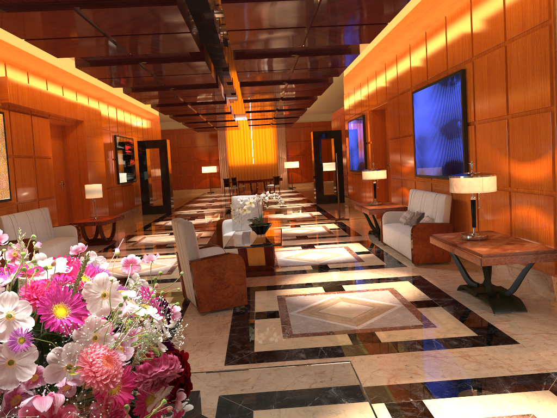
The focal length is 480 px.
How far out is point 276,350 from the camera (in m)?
3.89

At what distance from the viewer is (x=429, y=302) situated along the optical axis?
4900 mm

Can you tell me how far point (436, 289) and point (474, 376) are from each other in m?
2.17

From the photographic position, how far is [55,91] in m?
10.1

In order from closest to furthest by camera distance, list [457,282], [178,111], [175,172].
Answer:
[457,282] < [178,111] < [175,172]

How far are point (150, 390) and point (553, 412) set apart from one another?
105 inches

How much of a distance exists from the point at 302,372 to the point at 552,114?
13.0 feet

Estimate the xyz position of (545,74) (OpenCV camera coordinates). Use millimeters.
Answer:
(2531, -1092, 4564)

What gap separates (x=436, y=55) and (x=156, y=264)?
5373mm

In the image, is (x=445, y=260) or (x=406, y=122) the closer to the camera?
(x=445, y=260)

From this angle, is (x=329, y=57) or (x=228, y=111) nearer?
(x=329, y=57)

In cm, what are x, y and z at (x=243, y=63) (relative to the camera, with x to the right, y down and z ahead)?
(-61, -222, 848)

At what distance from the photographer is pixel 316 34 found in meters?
6.78

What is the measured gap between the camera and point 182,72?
8.94m

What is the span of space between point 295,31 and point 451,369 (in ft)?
15.8

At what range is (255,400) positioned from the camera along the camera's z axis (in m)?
1.56

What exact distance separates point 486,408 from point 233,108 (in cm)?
2081

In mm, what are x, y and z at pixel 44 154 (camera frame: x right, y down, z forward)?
(-4573, -693, 9435)

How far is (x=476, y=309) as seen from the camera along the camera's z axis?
15.1 ft

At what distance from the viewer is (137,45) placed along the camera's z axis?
6.85m

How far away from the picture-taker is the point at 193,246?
489 centimetres

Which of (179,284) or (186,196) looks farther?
(186,196)

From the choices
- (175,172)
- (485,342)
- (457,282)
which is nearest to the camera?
(485,342)
